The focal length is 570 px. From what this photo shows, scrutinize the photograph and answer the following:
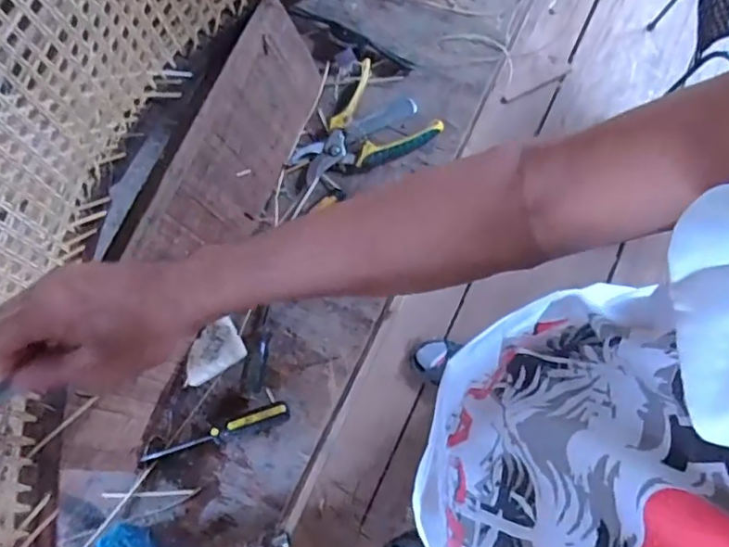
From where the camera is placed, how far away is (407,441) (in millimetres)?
1335

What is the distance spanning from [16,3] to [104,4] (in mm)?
83

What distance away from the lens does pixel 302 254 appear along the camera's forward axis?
0.353 m

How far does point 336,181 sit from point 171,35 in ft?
0.805

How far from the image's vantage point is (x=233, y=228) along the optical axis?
2.150ft

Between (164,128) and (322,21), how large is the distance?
25.3 cm

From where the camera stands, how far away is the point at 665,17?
148.3cm

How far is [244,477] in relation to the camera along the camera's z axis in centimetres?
63.0

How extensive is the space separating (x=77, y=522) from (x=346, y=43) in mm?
649

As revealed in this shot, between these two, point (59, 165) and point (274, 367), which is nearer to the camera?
point (59, 165)

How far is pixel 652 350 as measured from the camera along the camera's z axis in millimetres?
265

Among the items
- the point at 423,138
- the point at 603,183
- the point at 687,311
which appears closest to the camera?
the point at 687,311

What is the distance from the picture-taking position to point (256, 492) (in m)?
0.625

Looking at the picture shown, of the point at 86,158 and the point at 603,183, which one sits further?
the point at 86,158

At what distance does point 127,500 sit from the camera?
24.68 inches

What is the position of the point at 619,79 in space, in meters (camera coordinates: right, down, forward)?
(0.665, -0.508, 1.484)

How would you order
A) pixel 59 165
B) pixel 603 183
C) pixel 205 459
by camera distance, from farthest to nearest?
1. pixel 205 459
2. pixel 59 165
3. pixel 603 183

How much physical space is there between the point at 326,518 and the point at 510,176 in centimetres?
111.1

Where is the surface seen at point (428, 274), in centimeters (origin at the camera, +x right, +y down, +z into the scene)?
(4.2, 0.1, 37.6)

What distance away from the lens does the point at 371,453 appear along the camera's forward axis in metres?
1.320

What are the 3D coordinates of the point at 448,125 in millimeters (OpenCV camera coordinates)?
(106, -187, 721)

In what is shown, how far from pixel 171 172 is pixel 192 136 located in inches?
1.66

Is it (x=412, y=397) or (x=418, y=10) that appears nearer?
(x=418, y=10)
